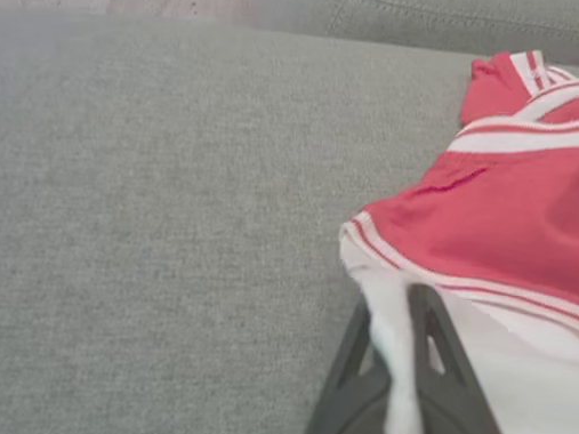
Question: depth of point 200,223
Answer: 19.9 centimetres

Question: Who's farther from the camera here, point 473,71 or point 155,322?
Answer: point 473,71

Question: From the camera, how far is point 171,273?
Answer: 18.4 centimetres

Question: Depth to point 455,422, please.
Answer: 7.0 centimetres

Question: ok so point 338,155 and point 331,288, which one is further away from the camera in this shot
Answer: point 338,155

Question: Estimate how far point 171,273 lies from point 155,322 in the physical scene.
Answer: 1.9 centimetres

